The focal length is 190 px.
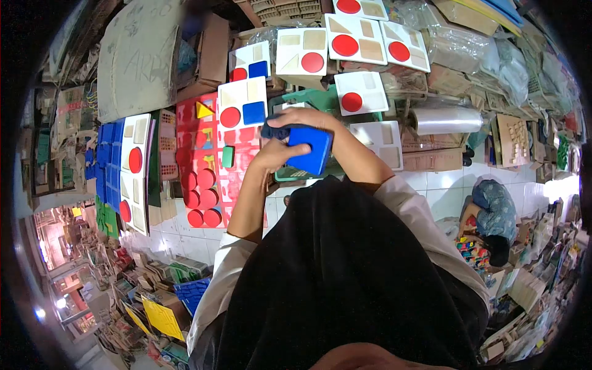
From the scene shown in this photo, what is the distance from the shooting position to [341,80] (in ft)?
2.390

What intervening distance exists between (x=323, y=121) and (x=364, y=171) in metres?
0.125

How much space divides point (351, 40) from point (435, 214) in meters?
1.471

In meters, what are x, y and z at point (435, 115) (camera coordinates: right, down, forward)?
(0.657, -0.362, 0.734)

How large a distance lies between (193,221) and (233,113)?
0.531m

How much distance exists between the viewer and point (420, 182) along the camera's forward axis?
1.250 metres

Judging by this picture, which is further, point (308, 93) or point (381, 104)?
point (308, 93)

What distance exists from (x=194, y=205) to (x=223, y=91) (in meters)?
0.517

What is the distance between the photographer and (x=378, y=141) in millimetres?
717

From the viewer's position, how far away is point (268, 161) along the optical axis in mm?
370

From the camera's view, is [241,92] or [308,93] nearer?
[241,92]

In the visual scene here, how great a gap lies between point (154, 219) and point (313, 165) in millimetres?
1895

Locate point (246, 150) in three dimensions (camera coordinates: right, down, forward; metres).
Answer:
(-0.233, -0.146, 0.729)

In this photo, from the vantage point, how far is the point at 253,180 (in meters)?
0.374

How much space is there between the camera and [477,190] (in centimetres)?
103.0

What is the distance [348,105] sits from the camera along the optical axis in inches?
28.69

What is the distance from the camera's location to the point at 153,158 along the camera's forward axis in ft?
1.695

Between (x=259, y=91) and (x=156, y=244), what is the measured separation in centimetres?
260.8

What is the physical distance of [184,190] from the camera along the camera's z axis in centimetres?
74.9

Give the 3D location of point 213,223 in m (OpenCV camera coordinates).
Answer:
(-0.420, 0.167, 0.794)
